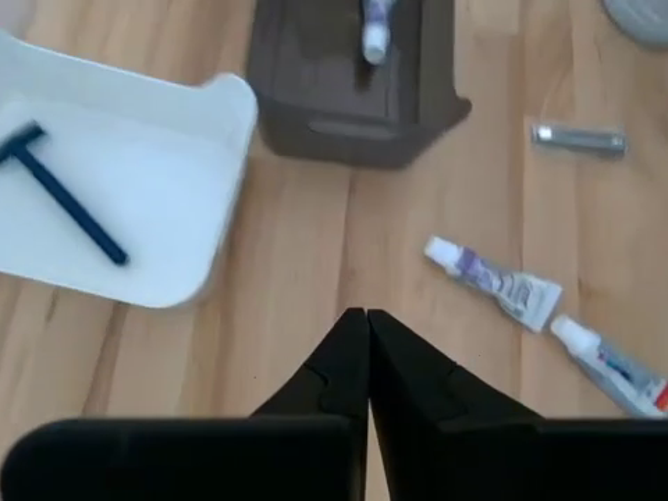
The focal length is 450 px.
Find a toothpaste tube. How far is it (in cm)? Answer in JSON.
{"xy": [528, 294], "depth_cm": 31.4}
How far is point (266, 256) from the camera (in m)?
0.31
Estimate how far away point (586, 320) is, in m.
0.33
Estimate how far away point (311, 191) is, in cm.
32.8
